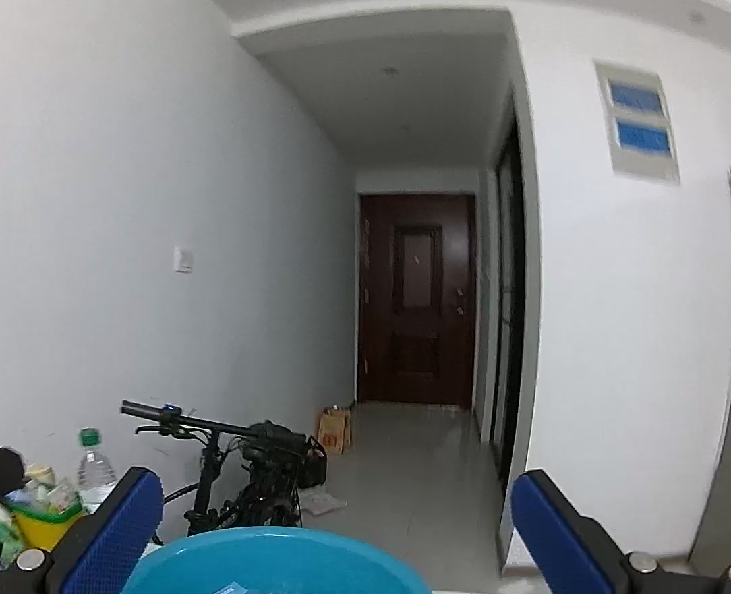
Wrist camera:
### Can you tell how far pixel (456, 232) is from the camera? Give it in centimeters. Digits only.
411.1

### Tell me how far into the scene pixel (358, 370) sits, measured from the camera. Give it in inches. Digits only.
169.9

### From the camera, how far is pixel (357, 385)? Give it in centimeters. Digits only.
432.4

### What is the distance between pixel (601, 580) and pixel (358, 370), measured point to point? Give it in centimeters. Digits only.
431.2

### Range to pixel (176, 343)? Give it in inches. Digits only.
53.6

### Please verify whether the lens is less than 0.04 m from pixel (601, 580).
no

